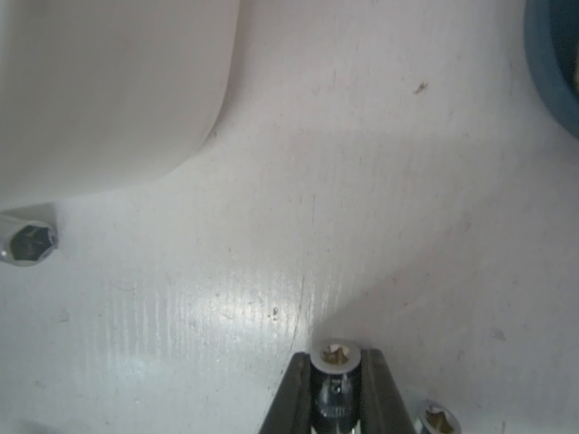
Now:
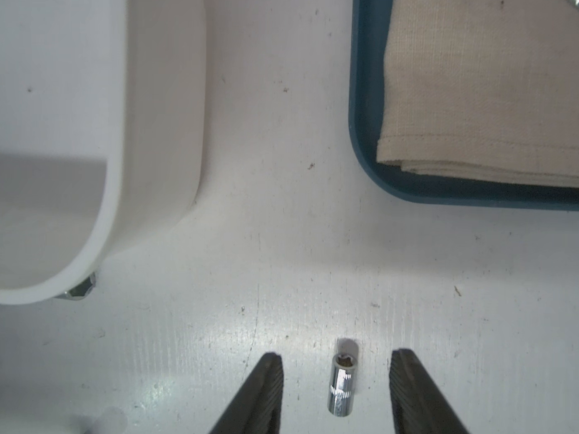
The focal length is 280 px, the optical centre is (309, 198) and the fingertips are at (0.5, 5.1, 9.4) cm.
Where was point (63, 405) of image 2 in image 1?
[10, 404]
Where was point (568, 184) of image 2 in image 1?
out of view
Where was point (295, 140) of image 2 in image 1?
[401, 37]
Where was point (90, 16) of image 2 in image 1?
out of view
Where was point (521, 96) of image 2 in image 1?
out of view
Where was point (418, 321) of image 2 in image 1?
[571, 374]
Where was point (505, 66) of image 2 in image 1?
out of view
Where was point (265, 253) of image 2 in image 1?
[321, 229]
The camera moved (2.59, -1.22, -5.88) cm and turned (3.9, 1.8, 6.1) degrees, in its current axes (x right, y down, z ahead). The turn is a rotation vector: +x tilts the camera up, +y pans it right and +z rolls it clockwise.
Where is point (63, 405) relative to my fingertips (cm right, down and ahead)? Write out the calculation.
In image 1: (10, 404)
Lens distortion: small
With the camera's turn undone = (10, 404) rotated by (-3.9, -1.8, -6.1) degrees = (-1, 478)
Disparity in y = 478 - 405 = 73 px
Pixels from centre = 478 - 198 = 280 px
Depth = (focal length * move down - pixels from centre * move ahead) / disparity = (280 * (-1.22) - 280 * (-5.88)) / 73 = (-341.6 - (-1646.4)) / 73 = 1304.8 / 73 = 17.9 cm
Right of the camera ~ -15.9 cm
Down from the camera ~ 12.4 cm
From the fingertips = (right, down, depth) - fingertips = (-15.9, 12.4, 17.9) - (0.5, 5.1, 9.4) = (-16.4, 7.3, 8.5) cm
Is that point where the fingertips would close? no
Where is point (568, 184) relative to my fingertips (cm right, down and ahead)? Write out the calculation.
In image 1: out of view, so can't triangulate
Depth by eye ~ 11.5 cm
Right of the camera = (x - centre x) * depth / focal length = (568 - 309) * 11.5 / 280 = 10.6 cm
Down from the camera = (y - centre y) * depth / focal length = (184 - 198) * 11.5 / 280 = -0.6 cm
From the fingertips = (right, down, depth) - fingertips = (10.6, -0.6, 11.5) - (0.5, 5.1, 9.4) = (10.1, -5.7, 2.1) cm
Is that point where the fingertips would close? no
